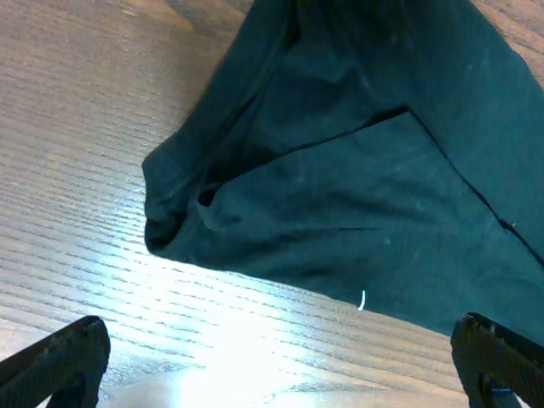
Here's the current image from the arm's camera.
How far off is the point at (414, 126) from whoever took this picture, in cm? approx. 20.6 cm
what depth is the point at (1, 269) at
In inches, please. approx. 8.0 in
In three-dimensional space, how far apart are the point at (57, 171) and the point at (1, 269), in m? approx. 0.063 m
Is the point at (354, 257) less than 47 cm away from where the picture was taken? yes
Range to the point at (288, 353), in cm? approx. 23.1 cm
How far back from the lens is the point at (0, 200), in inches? approx. 7.6 in
